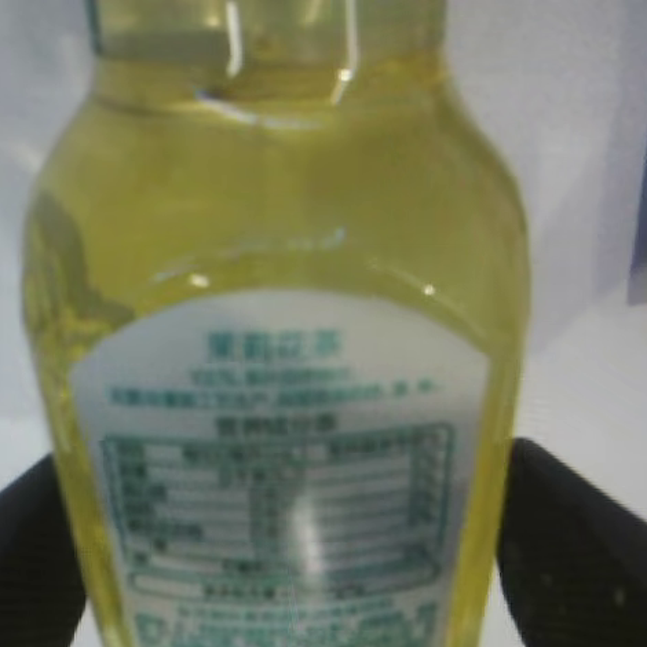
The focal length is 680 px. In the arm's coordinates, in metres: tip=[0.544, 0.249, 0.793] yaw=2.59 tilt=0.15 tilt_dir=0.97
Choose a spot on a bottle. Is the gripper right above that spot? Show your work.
Bottle: at (242, 434)
Spot straight below the gripper: (297, 387)
Error right in the image ≈ -0.005 m
Error up in the image ≈ 0.041 m (measured in the arm's xy plane; from this camera angle, the point appears below the landing spot)
Image right, in the arm's axes = (cos(yaw), sin(yaw)) = (cos(2.59), sin(2.59)) = (-0.852, 0.524)
Image up, in the arm's axes = (-sin(yaw), cos(yaw)) = (-0.524, -0.852)
Move = error right · image right + error up · image up = -0.005 · (-0.852, 0.524) + 0.041 · (-0.524, -0.852) = (-0.017, -0.038) m
Target = tip + move = (0.544, 0.249) + (-0.017, -0.038) = (0.527, 0.211) m
Distance to move = √((-0.017)² + (-0.038)²) = 0.042 m
Lined up (within 0.02 m)? 0.042 ≥ 0.02, so no
